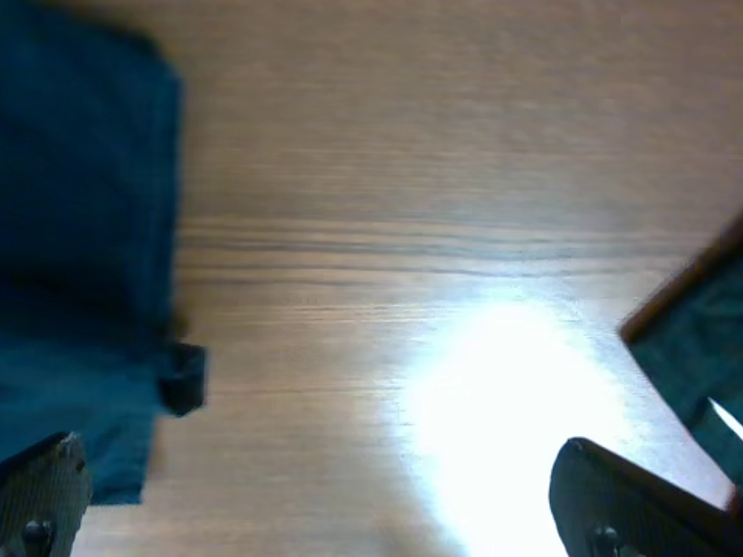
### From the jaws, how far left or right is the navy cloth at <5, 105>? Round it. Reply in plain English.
Approximately 15 cm left.

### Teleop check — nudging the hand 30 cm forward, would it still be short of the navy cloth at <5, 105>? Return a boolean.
False

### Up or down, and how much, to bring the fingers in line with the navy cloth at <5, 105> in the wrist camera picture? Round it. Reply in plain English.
Roughly 5 cm up.

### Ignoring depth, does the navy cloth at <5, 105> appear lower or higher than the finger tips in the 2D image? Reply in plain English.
The navy cloth at <5, 105> is higher in the 2D image.

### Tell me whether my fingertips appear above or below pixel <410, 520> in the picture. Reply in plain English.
The fingertips appear above pixel <410, 520> in the picture.

